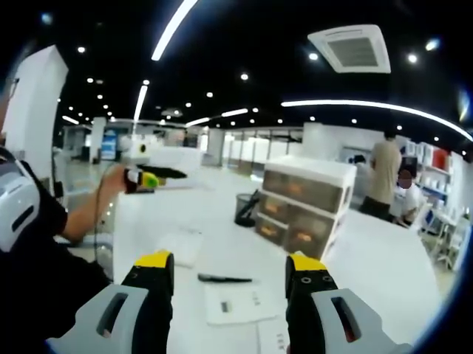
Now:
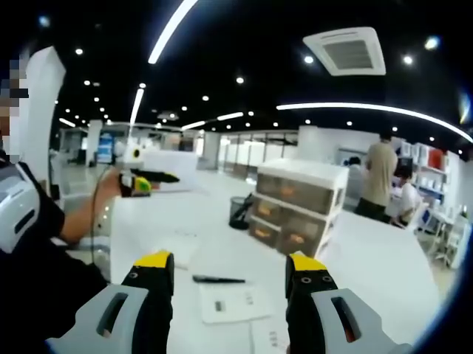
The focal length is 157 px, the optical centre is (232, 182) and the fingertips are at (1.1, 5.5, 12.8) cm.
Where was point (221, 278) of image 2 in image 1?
[227, 277]
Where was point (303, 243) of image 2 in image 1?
[310, 242]
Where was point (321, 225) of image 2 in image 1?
[329, 223]
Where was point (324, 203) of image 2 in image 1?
[333, 201]
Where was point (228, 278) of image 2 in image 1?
[234, 277]
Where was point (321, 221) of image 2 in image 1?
[329, 220]
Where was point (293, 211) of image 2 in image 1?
[300, 208]
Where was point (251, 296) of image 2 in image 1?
[258, 296]
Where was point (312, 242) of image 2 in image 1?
[319, 240]
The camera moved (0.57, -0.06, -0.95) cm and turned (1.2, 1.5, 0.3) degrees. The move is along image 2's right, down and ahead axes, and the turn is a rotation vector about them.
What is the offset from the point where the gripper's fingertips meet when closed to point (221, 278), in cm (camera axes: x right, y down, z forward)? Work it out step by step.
Match in image 1: (227, 277)
Lens distortion: too large to triangulate
Depth ≈ 26.8 cm
Right of the camera ≈ -2.2 cm
Down from the camera ≈ 18.8 cm
Offset = (right, down, depth) - fingertips = (-2.2, 18.8, 26.8) - (1.1, 5.5, 12.8) = (-3.3, 13.3, 14.0) cm
Is that point where the fingertips would close? no
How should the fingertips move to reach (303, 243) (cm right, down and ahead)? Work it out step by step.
Match in image 1: (310, 242)
Lens distortion: too large to triangulate
Depth ≈ 32.1 cm
Right of the camera ≈ 16.6 cm
Down from the camera ≈ 14.3 cm
Offset = (right, down, depth) - fingertips = (16.6, 14.3, 32.1) - (1.1, 5.5, 12.8) = (15.5, 8.8, 19.3) cm
Is that point where the fingertips would close? no
